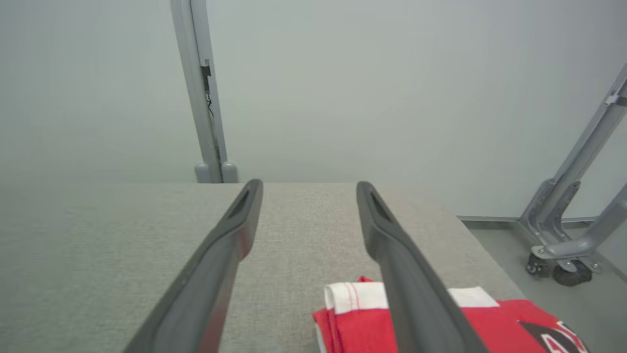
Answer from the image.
point <245, 300> depth from viewpoint: 216 mm
point <517, 111> depth from viewpoint: 631 mm
d(point <72, 277>, point <393, 111>): 642 mm
depth of point <558, 114>: 645 mm
Euclidean distance point <457, 24> to point <558, 114>: 425 mm
